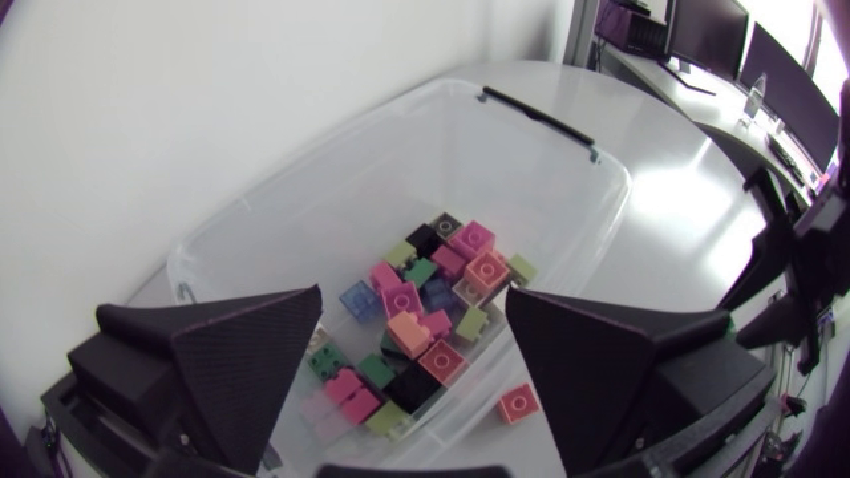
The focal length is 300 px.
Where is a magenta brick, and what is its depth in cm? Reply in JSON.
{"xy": [473, 240], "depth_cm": 30.6}
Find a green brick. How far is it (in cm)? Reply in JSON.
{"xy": [373, 365], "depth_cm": 23.7}
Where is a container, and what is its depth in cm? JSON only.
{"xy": [446, 152], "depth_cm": 30.2}
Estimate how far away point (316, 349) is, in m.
0.26
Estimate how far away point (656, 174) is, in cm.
42.5
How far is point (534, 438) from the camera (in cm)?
21.0
